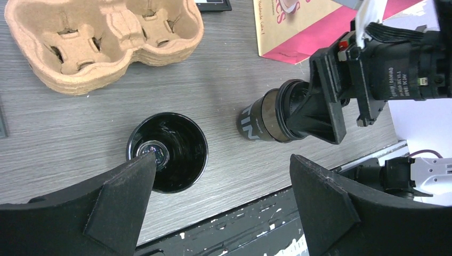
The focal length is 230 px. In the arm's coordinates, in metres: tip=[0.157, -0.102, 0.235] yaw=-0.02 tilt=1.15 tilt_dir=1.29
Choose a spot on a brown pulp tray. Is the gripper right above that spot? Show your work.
Brown pulp tray: at (82, 38)
Spot straight below the gripper: (148, 168)
Error right in the picture ≈ -0.101 m
Error up in the picture ≈ 0.156 m
Picture right, in the arm's axes = (cos(yaw), sin(yaw)) = (cos(-0.02), sin(-0.02)) = (1.000, -0.020)
Picture up, in the arm's axes = (-sin(yaw), cos(yaw)) = (0.020, 1.000)
Move = error right * picture right + error up * picture up = -0.101 * (1.000, -0.020) + 0.156 * (0.020, 1.000) = (-0.098, 0.158) m
Target = tip + move = (0.157, -0.102) + (-0.098, 0.158) = (0.059, 0.056) m
Distance to move = sqrt((-0.098)^2 + 0.158^2) = 0.186 m
Lined up (within 0.02 m)? 0.186 >= 0.02, so no
